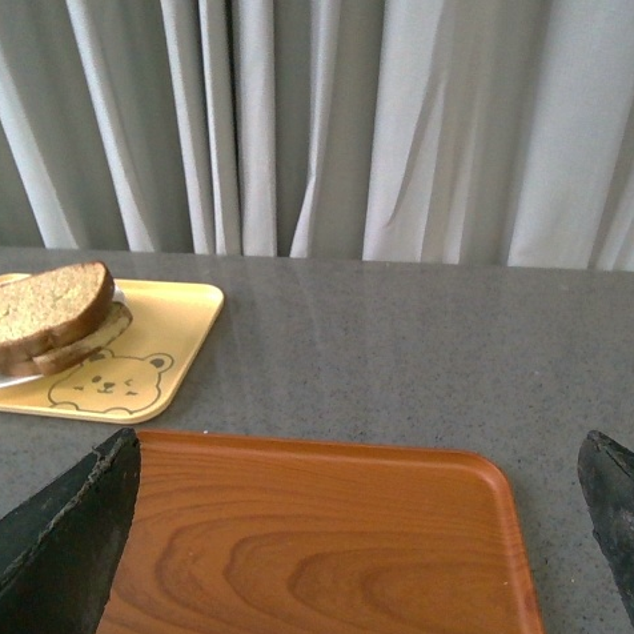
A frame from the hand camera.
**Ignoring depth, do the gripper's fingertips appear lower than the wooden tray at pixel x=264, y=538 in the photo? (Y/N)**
N

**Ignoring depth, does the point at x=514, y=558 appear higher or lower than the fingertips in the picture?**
lower

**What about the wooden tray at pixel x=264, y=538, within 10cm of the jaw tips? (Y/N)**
N

